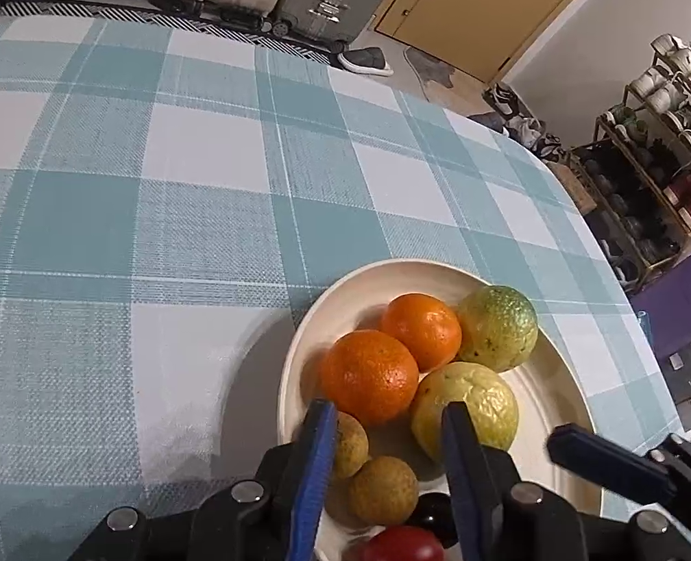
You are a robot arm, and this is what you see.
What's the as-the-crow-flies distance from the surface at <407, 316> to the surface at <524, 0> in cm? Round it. 247
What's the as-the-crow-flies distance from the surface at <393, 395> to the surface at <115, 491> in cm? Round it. 12
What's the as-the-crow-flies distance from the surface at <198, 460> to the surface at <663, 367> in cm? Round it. 181
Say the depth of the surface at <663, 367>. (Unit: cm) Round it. 133
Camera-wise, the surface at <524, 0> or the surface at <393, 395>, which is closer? surface at <393, 395>
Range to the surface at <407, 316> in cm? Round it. 19
